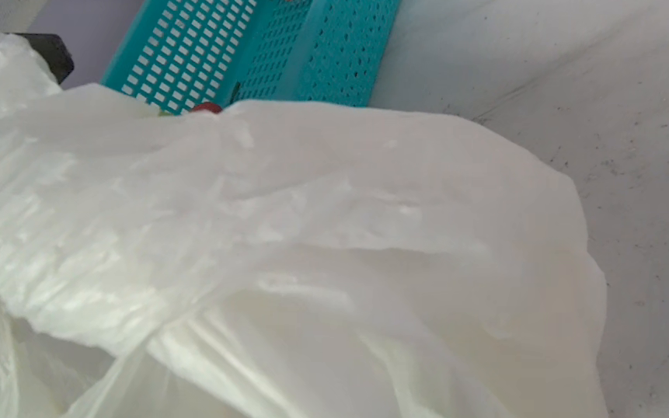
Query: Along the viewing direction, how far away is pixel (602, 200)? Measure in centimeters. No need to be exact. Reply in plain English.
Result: About 27cm from the camera.
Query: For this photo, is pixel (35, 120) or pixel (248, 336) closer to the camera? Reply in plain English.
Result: Should be pixel (248, 336).
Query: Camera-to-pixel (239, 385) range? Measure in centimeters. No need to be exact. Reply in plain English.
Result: Looks like 8cm.
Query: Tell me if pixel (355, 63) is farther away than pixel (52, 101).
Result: yes
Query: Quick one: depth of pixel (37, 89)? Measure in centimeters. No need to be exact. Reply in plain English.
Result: Somewhere near 14cm.
